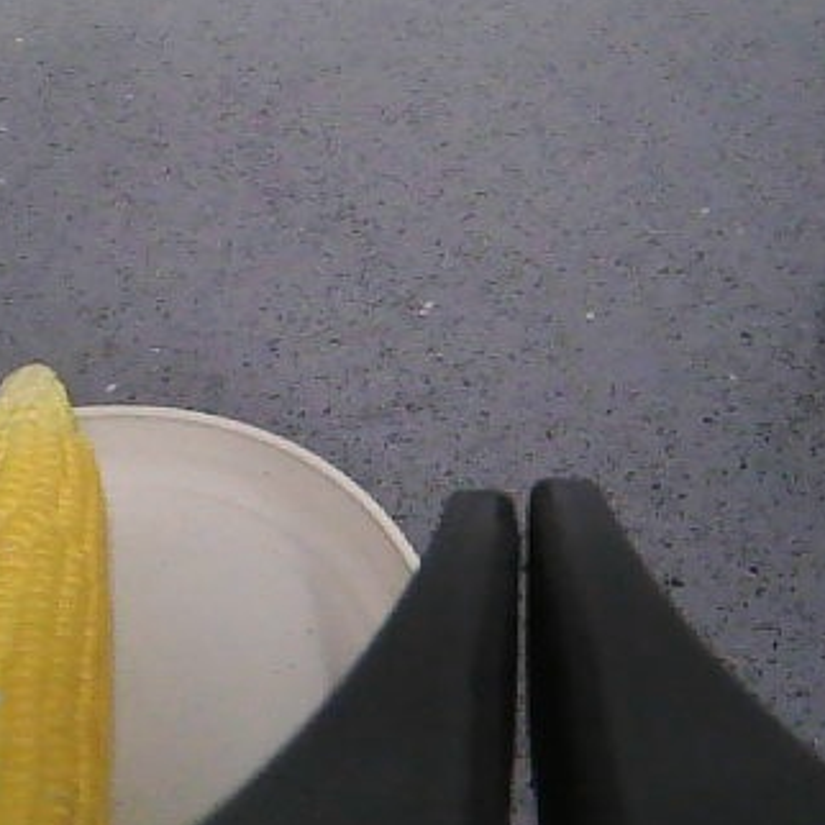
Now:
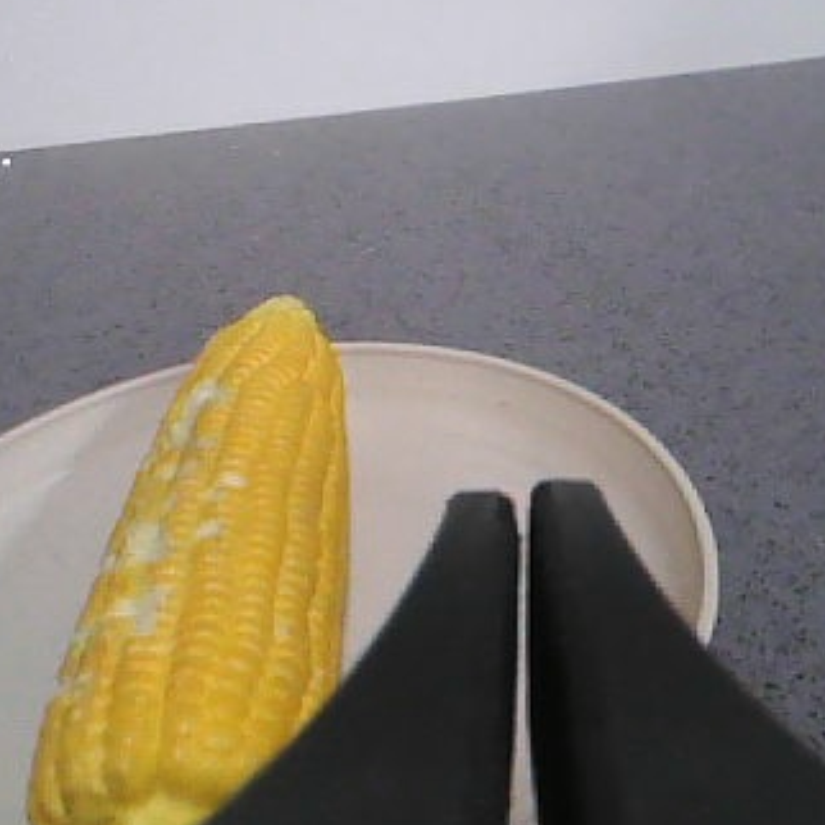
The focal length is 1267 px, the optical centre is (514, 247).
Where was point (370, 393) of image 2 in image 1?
[133, 459]
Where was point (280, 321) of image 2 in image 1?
[27, 432]
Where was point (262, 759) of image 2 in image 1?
out of view
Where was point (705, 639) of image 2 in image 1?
hidden
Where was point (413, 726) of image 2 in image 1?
on the gripper
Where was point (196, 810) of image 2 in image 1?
out of view
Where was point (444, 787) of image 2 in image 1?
on the gripper
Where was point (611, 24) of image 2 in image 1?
out of view
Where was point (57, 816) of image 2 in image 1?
out of view
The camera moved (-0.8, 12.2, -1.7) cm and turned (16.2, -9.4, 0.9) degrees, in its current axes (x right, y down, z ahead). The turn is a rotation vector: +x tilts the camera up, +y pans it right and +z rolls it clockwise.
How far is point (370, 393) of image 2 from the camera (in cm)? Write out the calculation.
Match in image 1: (133, 459)
Lens distortion: small
Without the rotation = (133, 459) rotated by (-16.2, 9.4, -0.9) degrees = (334, 847)
Parallax in y = 847 − 393 = 454 px
Pixels from centre = 847 − 247 = 600 px
Depth = (focal length × move down − pixels from centre × move ahead) / parallax = (1267 × 12.2 − 600 × (-1.7)) / 454 = (15457.4 − (-1020)) / 454 = 16477.4 / 454 = 36.3 cm
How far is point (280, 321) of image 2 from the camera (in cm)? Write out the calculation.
Match in image 1: (27, 432)
Lens distortion: small
Without the rotation = (27, 432) rotated by (-16.2, 9.4, -0.9) degrees = (230, 812)
Parallax in y = 812 − 321 = 491 px
Pixels from centre = 812 − 247 = 565 px
Depth = (focal length × move down − pixels from centre × move ahead) / parallax = (1267 × 12.2 − 565 × (-1.7)) / 491 = (15457.4 − (-960.5)) / 491 = 16417.9 / 491 = 33.4 cm
